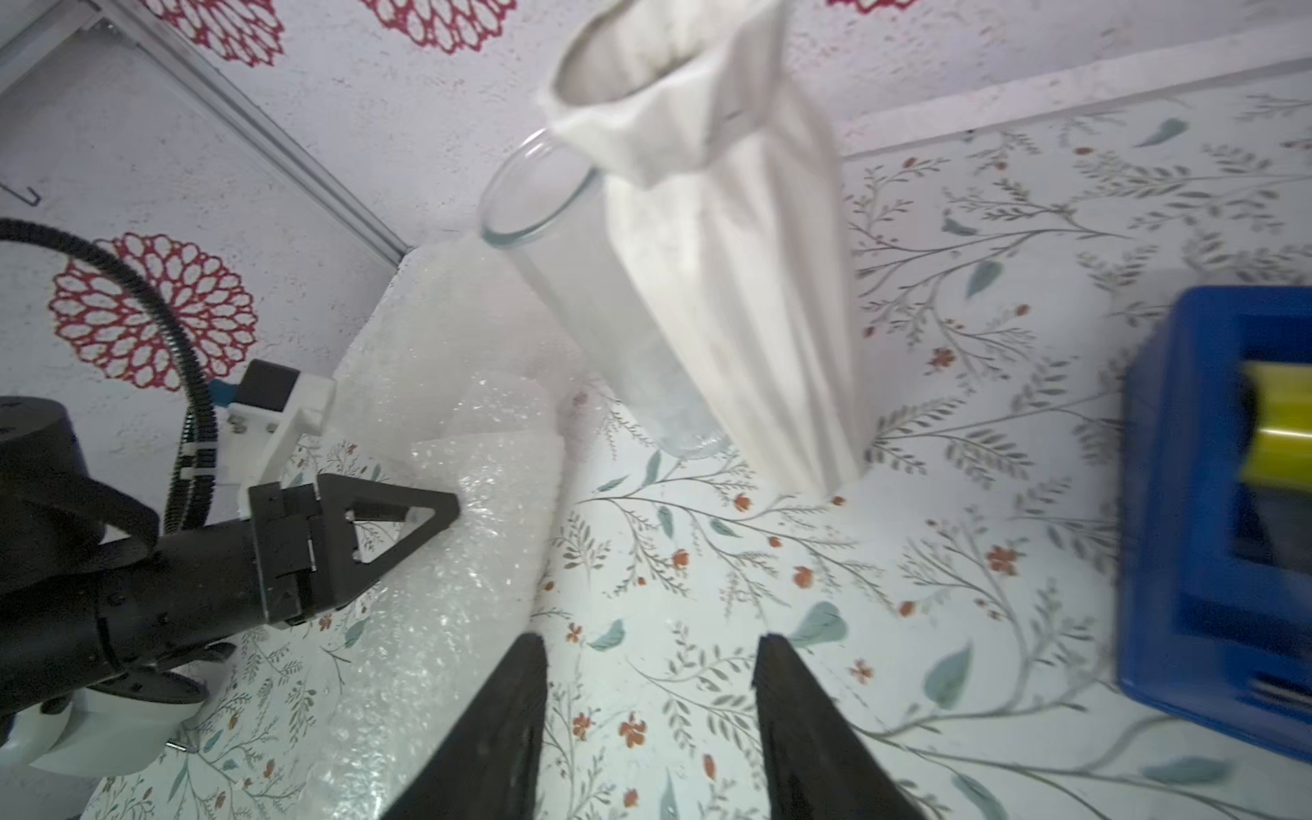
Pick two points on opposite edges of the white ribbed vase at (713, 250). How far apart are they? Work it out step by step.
Actual size ≈ 6.5 cm
Edges: (633, 281), (841, 203)
Size in the image = √((841 − 633)² + (281 − 203)²) = 222 px
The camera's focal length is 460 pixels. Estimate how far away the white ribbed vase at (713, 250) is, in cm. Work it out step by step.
Depth = focal length × actual size ÷ size in the image = 460 × 6.5 ÷ 222 = 13.5 cm
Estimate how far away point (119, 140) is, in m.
0.513
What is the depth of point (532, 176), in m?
0.209
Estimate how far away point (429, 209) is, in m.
0.671
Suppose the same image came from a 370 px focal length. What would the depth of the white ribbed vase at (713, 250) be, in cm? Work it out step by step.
Depth = focal length × actual size ÷ size in the image = 370 × 6.5 ÷ 222 = 10.8 cm
